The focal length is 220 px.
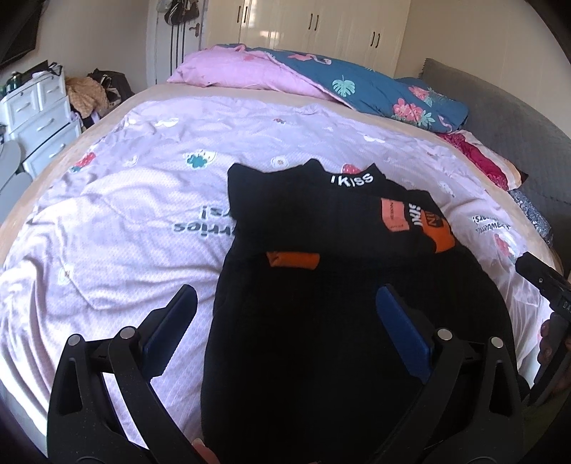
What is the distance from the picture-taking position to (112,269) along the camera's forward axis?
0.194 m

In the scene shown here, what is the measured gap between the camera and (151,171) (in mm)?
298

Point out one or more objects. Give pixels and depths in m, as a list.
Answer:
- small black garment (321, 286): 0.219 m
- pink bedspread (125, 232): 0.233 m

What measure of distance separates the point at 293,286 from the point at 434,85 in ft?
7.177

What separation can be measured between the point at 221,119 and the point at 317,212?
15.35 inches

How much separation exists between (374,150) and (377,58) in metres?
2.604

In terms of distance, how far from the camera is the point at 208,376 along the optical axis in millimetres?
128

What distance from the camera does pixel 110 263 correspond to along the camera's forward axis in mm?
198

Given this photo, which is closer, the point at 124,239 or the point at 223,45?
the point at 124,239

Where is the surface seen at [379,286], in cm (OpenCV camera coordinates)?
(10.7, 6.7, 22.9)

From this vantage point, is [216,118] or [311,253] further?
[216,118]

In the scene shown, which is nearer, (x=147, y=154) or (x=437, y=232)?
(x=437, y=232)

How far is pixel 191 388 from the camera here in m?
0.132

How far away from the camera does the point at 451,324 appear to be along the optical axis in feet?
0.628

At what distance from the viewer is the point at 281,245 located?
242 millimetres

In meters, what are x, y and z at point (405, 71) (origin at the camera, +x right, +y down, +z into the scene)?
(1.551, -2.009, 1.983)

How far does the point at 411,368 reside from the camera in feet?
0.204

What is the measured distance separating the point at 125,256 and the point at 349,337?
0.260 meters
